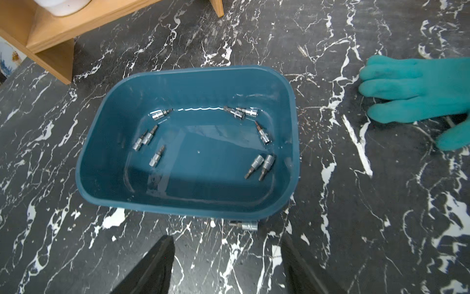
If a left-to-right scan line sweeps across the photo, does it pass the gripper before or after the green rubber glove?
Before

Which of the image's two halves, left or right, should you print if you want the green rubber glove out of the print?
Left

